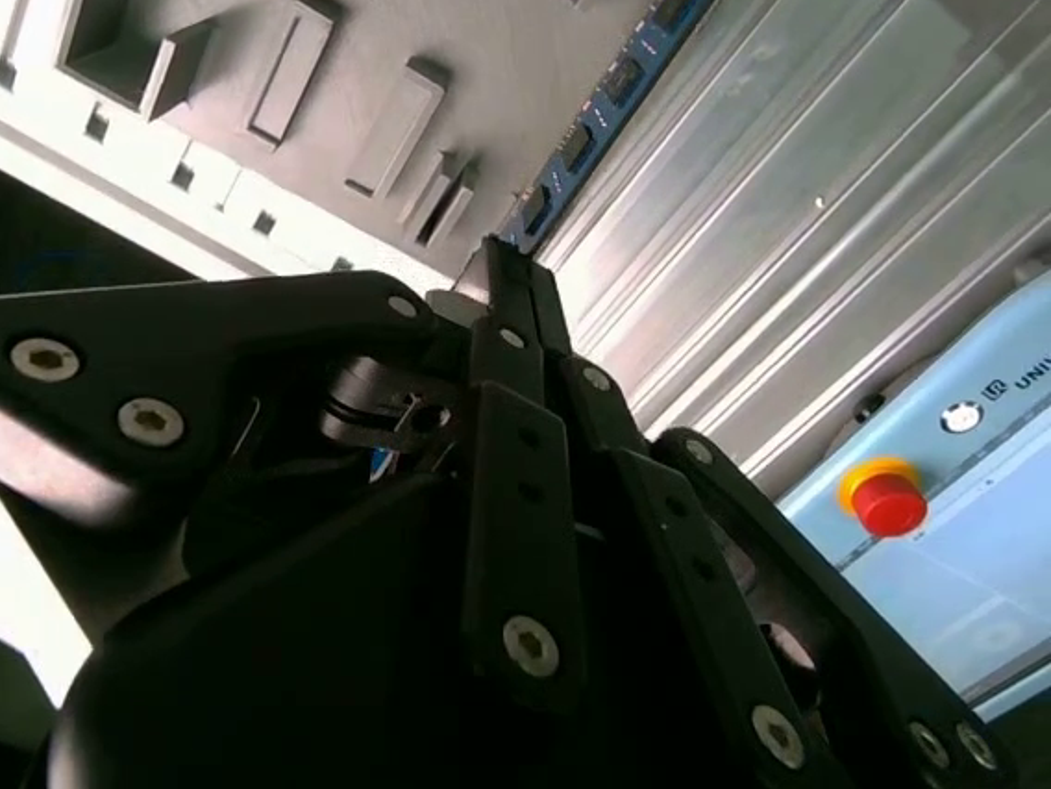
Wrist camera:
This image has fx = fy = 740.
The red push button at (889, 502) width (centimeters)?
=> My estimate is 2.7 cm.
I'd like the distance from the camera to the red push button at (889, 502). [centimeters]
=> 32.7 cm.
